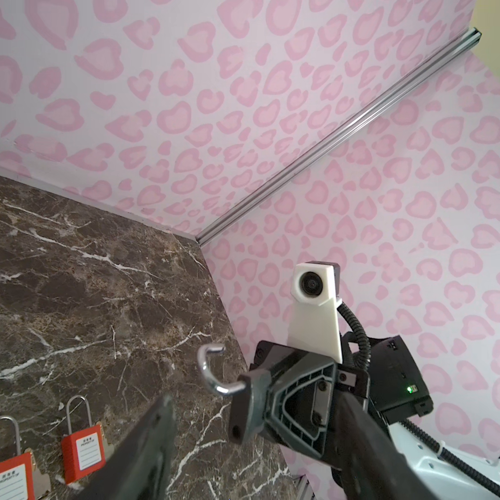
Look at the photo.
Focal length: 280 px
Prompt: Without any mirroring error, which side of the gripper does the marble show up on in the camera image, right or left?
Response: Left

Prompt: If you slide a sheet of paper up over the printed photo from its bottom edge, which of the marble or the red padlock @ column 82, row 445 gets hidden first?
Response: The red padlock

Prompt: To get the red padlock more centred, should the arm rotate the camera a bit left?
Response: Yes

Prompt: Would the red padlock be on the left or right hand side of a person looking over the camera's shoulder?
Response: Left

